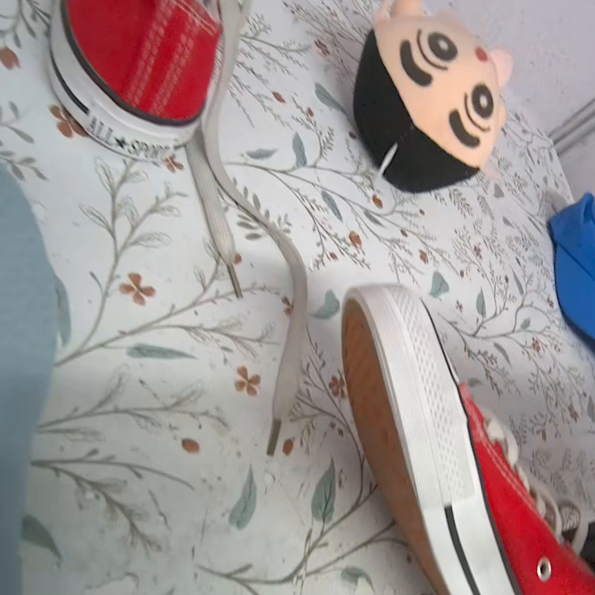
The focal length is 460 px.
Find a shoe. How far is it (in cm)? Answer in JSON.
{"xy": [137, 15], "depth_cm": 18.2}
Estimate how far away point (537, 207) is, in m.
0.539
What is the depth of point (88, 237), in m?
0.189
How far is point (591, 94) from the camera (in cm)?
77.2
